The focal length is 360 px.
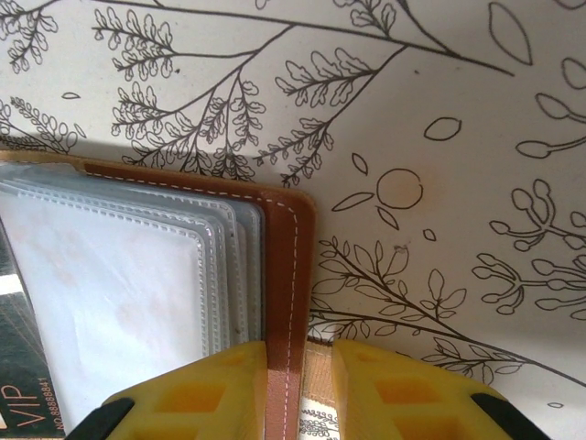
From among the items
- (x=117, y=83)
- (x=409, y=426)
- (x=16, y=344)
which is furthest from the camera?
(x=16, y=344)

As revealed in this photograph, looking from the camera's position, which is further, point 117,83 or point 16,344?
point 16,344

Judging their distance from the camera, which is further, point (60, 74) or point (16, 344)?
point (16, 344)

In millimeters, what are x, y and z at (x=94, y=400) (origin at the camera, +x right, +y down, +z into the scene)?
(-62, 56, 109)

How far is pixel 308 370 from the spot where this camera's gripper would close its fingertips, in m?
0.008

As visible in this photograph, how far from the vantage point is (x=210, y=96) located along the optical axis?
74 mm

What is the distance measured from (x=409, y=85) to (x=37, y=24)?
81 mm

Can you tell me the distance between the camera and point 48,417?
0.401 feet

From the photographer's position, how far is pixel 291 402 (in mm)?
102

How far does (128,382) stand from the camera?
10.1 centimetres

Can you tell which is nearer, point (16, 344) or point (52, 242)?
point (52, 242)

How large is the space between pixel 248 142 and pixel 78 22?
1.74 inches

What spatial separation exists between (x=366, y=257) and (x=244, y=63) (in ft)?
0.157

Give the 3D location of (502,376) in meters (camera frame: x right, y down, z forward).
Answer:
(0.049, 0.037, 0.084)

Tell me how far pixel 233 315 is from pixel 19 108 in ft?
0.244

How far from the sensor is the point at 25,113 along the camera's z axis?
0.290ft

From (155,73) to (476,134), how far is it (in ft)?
0.214

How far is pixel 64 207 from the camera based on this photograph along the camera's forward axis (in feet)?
0.259

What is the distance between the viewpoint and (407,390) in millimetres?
71

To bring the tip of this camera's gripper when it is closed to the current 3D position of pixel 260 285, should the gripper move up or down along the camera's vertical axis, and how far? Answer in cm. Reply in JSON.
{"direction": "up", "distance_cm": 2.1}

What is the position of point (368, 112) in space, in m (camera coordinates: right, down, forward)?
(0.014, -0.020, 0.067)

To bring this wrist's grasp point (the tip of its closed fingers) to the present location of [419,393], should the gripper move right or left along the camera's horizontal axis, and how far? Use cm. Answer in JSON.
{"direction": "right", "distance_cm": 2.3}

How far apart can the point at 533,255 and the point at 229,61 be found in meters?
0.071

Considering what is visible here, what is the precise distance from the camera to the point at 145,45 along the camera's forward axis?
0.073 metres

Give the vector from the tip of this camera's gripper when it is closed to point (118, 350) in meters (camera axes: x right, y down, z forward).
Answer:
(-0.049, 0.000, 0.002)

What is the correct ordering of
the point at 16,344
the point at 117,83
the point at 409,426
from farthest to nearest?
1. the point at 16,344
2. the point at 117,83
3. the point at 409,426

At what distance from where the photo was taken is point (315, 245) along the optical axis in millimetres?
82
